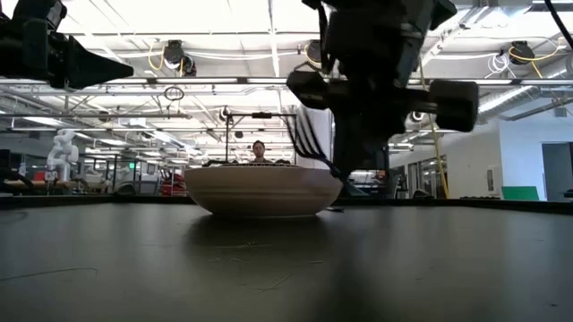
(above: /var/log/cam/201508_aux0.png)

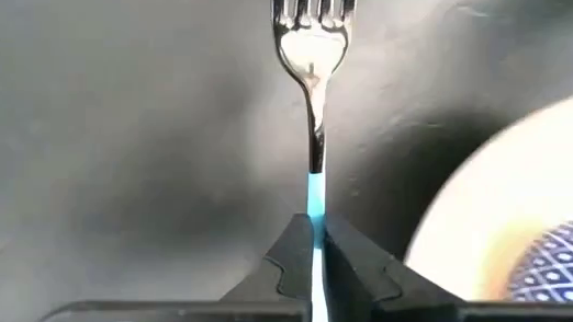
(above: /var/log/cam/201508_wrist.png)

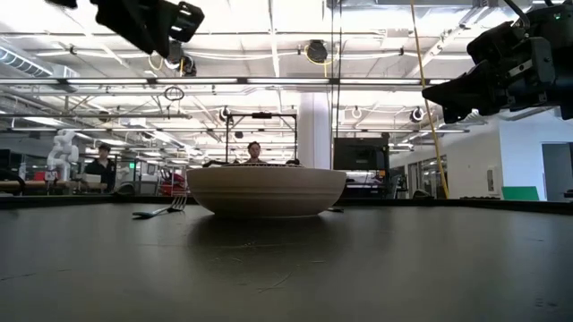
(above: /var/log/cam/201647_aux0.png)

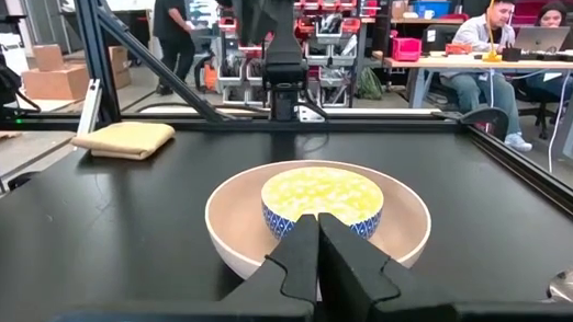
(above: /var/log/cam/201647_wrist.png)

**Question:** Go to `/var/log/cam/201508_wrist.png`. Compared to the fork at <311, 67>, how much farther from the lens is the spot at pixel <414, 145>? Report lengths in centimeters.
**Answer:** Approx. 8.1cm

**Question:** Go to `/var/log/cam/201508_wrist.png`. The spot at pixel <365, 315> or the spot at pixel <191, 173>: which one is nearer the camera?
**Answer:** The spot at pixel <365, 315>

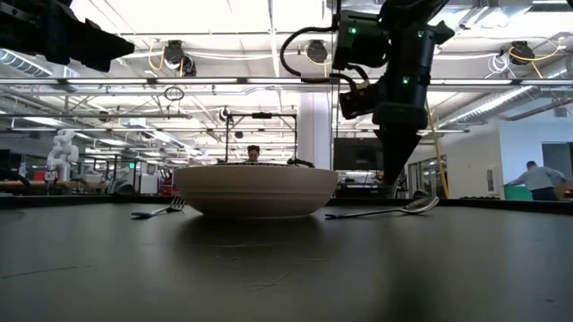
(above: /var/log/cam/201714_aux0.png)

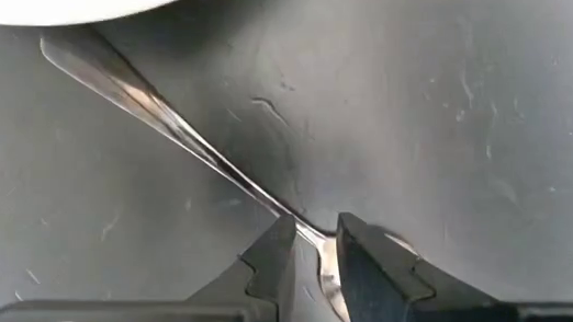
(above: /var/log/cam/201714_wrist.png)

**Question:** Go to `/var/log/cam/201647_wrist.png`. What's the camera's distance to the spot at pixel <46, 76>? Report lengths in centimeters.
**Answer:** Approx. 333.9cm

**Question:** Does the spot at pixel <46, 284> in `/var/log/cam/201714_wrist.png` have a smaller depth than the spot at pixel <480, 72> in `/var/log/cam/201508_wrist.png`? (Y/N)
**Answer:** Y

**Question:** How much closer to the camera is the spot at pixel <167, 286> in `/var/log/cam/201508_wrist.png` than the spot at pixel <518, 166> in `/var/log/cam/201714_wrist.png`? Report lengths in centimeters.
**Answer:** 2.4cm

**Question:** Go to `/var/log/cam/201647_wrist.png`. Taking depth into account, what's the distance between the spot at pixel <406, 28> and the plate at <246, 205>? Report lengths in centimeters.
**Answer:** Approx. 340.0cm

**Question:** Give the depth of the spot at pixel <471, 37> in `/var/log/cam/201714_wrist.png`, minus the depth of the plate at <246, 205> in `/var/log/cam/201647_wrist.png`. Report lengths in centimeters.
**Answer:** -23.8cm

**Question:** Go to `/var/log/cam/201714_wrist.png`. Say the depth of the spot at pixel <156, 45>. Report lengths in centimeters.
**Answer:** Approx. 13.9cm

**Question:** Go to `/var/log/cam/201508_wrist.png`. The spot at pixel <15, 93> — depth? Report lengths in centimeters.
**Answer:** Approx. 12.7cm

